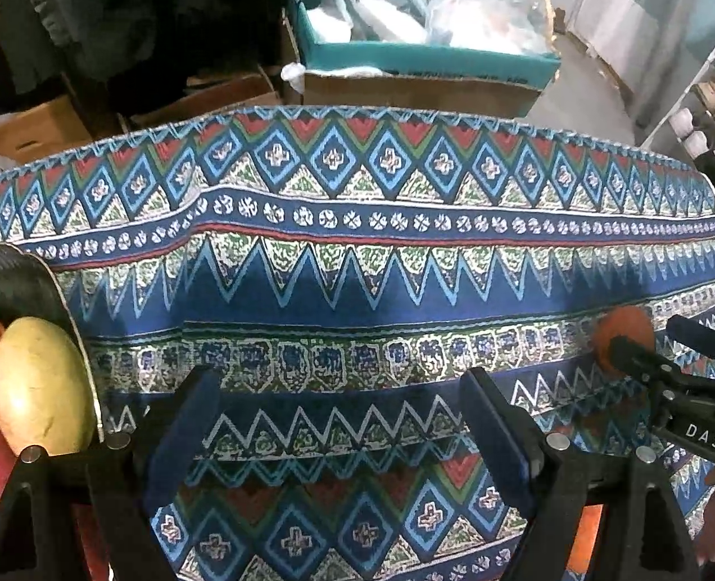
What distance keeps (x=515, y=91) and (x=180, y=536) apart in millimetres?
566

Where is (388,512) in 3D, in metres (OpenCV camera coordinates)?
(0.016, 0.109, 0.144)

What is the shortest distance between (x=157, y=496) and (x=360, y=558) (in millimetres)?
117

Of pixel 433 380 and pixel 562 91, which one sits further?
pixel 562 91

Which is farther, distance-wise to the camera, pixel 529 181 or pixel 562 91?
pixel 562 91

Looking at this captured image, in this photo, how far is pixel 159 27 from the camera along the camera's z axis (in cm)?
31.9

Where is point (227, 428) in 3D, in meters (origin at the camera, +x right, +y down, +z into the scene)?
(-0.056, 0.061, 0.135)

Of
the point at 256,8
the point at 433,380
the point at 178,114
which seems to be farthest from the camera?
the point at 178,114

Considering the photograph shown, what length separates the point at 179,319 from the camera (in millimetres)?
150

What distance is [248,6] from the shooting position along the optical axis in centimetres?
35.0

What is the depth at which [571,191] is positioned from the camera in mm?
228

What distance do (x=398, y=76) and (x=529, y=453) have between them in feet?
1.265

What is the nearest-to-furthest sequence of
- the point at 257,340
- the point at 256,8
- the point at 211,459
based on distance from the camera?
1. the point at 211,459
2. the point at 257,340
3. the point at 256,8

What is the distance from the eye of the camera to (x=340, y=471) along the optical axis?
5.74 inches

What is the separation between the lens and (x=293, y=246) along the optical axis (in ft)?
0.578

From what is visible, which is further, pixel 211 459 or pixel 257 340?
pixel 257 340

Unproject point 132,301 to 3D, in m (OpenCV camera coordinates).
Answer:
(-0.128, 0.008, 0.168)

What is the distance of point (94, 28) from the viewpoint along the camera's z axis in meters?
0.228

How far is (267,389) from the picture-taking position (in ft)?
0.482

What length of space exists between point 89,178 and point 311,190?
0.550 feet

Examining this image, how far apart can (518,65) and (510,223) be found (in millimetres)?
293

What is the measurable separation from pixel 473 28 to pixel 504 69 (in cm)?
7.2

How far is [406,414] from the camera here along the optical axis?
165mm
